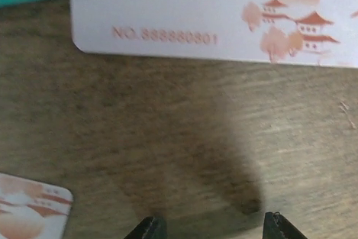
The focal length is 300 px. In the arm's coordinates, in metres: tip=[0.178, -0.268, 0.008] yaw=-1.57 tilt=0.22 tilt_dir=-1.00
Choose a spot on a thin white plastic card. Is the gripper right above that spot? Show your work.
Thin white plastic card: pixel (225, 7)
Where the gripper would land: (212, 224)
Offset right in the image ~ 0.004 m
Offset up in the image ~ 0.067 m
Image right, in the arm's axes = (cos(yaw), sin(yaw)) = (cos(-1.57), sin(-1.57)) = (0.001, -1.000)
Image up, in the arm's axes = (-sin(yaw), cos(yaw)) = (1.000, 0.001)
Move = offset right * image right + offset up * image up = 0.004 * (0.001, -1.000) + 0.067 * (1.000, 0.001) = (0.067, -0.004) m
New position = tip + move = (0.178, -0.268) + (0.067, -0.004) = (0.245, -0.272) m
Length of the move = sqrt(0.067**2 + (-0.004)**2) = 0.067 m
Lined up (within 0.02 m)? 0.067 >= 0.02, so no
